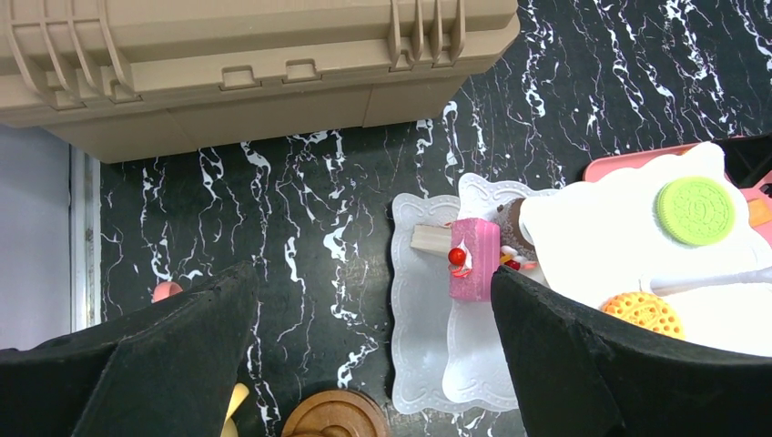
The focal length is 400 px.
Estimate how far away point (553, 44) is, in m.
0.583
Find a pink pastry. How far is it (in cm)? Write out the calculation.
Position in the image: (475, 234)
Opposite edges: (472, 301), (476, 219)
Apparent span = sqrt((476 - 472)^2 + (301 - 219)^2) = 82 px
Real span: about 6.5 cm
Distance from the camera = focal length * real span / apparent span = 400 * 6.5 / 82 = 31.7 cm
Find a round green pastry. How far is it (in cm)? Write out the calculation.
Position in the image: (695, 207)
Opposite edges: (656, 211), (735, 211)
Apparent span = 735 - 656 = 79 px
Real span: about 4.9 cm
Distance from the camera = focal length * real span / apparent span = 400 * 4.9 / 79 = 24.8 cm
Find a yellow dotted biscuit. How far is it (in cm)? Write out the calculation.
Position in the image: (639, 309)
Opposite edges: (614, 297), (681, 324)
Apparent span = sqrt((681 - 614)^2 + (324 - 297)^2) = 72 px
Real span: about 4.1 cm
Distance from the camera = focal length * real span / apparent span = 400 * 4.1 / 72 = 22.8 cm
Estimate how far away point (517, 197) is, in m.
0.360
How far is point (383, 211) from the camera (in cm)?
48.8
